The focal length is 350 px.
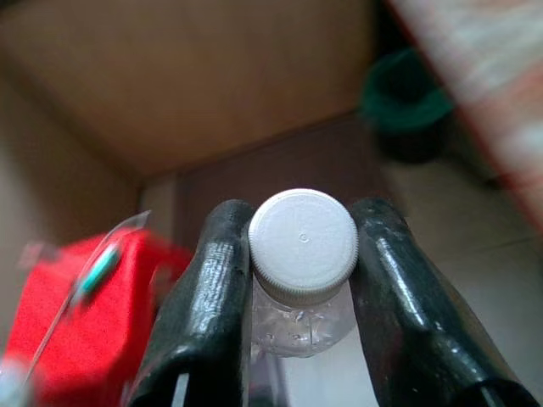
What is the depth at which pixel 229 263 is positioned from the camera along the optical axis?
69 mm

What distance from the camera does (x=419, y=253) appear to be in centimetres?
7.1

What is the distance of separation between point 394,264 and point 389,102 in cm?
104.8

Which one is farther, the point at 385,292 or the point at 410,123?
the point at 410,123

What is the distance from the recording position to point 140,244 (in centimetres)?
73.9

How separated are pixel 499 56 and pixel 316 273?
30.4cm

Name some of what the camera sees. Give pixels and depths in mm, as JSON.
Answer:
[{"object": "bottle", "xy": [304, 246], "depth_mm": 82}]

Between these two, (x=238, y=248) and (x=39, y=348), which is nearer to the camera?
(x=238, y=248)

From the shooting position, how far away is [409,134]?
976 mm

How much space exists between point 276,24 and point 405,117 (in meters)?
0.44

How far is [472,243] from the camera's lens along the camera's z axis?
91.8 centimetres

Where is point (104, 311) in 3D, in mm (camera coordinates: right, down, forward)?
(-317, 204, 640)

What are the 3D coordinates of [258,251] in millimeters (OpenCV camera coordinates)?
(-4, 12, 81)

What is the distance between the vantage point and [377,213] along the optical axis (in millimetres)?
87

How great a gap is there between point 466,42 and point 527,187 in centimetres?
15.5

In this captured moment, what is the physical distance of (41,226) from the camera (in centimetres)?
93.9

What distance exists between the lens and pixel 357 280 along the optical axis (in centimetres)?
8.2

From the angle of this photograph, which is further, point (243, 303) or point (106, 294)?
point (106, 294)
